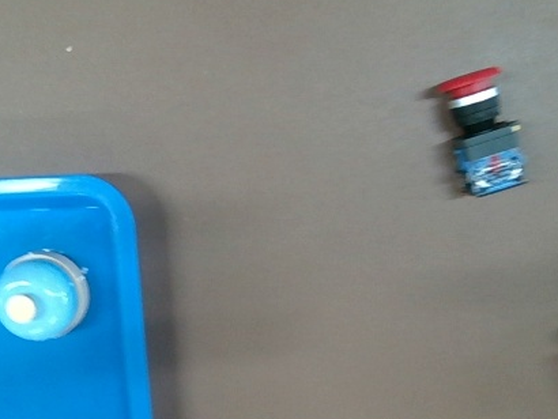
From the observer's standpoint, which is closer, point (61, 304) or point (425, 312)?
point (61, 304)

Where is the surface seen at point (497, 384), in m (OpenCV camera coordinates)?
(0.162, 0.130, 0.388)

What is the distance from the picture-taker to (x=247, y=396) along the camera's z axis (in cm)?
39.2

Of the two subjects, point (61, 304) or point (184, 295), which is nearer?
point (61, 304)

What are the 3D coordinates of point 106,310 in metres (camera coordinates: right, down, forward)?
(-0.129, 0.076, 0.383)

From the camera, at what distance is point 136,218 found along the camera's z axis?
14.95 inches

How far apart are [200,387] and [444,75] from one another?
0.934ft

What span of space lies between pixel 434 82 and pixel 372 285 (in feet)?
0.48

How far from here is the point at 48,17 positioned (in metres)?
0.37

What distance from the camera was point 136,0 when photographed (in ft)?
1.20

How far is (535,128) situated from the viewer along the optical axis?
371 millimetres

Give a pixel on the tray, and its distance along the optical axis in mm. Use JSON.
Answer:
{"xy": [125, 324], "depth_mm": 357}

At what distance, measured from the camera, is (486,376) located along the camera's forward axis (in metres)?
0.39

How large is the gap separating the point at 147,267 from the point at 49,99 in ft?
0.45

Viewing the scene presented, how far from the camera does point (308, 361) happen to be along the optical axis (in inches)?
15.31

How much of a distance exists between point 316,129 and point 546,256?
186 millimetres

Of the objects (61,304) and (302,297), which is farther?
(302,297)

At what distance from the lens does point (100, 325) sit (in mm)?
384
